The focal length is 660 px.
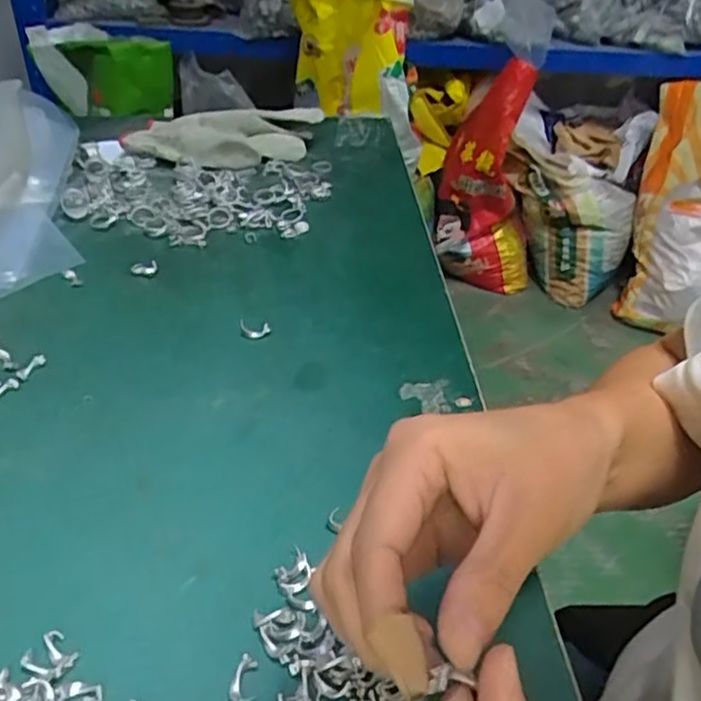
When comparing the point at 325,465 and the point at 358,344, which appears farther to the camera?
the point at 358,344

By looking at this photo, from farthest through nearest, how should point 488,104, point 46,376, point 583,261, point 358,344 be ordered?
point 583,261, point 488,104, point 358,344, point 46,376

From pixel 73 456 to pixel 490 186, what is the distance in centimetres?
146.2

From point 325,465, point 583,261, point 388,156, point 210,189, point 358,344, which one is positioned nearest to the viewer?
point 325,465

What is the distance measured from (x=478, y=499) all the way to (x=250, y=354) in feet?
0.883

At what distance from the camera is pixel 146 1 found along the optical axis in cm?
168.2

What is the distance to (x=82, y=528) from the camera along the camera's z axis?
1.142 ft

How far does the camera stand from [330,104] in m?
1.607

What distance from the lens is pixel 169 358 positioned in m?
0.453

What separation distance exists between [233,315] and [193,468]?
0.138 m

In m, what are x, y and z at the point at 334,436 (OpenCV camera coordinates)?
(-0.010, 0.052, 0.400)

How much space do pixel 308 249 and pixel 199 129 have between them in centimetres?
20.2

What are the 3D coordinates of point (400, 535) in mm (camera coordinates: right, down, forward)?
(15, 55, 195)

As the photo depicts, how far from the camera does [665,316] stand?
1679 mm

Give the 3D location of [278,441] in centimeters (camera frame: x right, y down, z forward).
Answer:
(-4.3, 5.5, 39.6)

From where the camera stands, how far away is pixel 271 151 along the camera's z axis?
0.684 metres

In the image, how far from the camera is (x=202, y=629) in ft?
1.007

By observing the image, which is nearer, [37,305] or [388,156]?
[37,305]

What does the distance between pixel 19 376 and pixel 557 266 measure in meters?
1.593

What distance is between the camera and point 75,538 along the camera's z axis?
0.343 meters

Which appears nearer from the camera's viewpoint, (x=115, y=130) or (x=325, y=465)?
(x=325, y=465)

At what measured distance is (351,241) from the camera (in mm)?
580

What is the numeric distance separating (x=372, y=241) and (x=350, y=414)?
21.4cm
